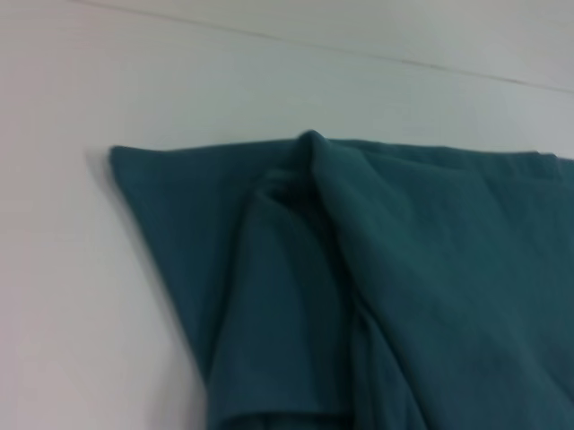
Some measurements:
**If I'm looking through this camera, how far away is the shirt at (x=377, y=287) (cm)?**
I'd say 26.9 centimetres.

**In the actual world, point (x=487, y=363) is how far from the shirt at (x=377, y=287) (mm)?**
It's about 73 millimetres.

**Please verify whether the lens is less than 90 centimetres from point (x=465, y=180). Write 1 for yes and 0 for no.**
1

